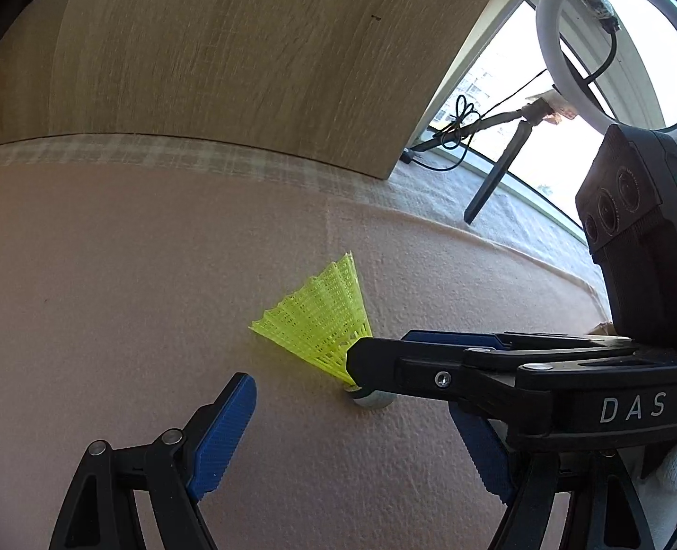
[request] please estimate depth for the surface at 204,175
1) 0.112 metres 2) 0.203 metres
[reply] 2) 0.203 metres
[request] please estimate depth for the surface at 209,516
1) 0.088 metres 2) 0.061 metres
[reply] 1) 0.088 metres
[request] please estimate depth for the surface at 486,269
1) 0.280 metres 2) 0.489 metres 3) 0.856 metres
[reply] 1) 0.280 metres
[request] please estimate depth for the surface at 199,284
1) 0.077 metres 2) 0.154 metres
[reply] 2) 0.154 metres
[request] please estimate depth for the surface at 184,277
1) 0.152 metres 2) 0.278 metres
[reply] 1) 0.152 metres
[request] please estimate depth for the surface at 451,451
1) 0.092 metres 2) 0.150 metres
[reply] 2) 0.150 metres
